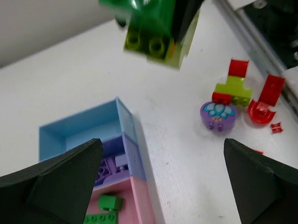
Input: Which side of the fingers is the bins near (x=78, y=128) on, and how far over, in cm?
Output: Maybe 18.5 cm to the left.
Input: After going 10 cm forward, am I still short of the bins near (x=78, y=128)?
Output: Yes
